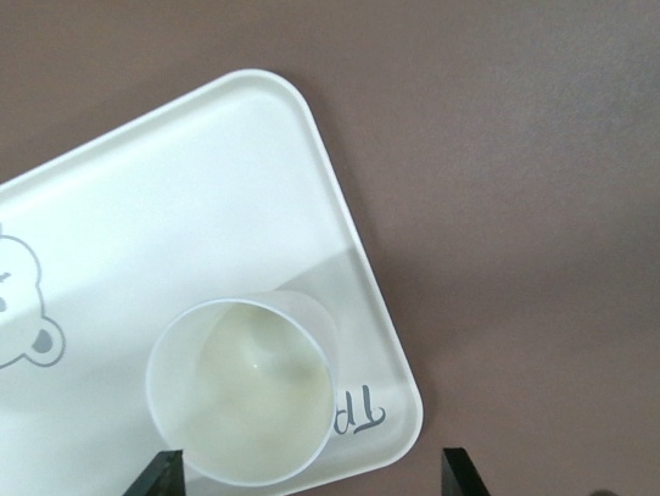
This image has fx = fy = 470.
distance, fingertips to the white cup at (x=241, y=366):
12 centimetres.
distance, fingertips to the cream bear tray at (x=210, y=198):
16 centimetres.
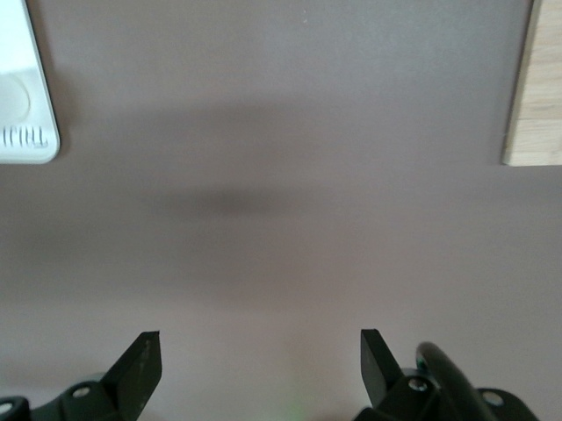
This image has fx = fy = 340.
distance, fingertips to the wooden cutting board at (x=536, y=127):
41 centimetres.
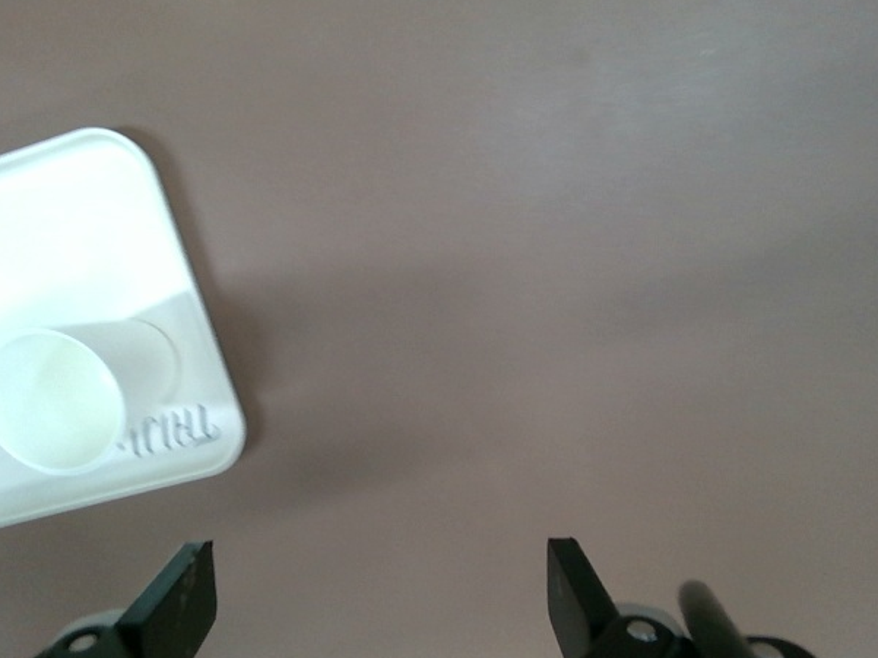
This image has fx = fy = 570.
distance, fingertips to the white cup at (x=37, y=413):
27 centimetres.
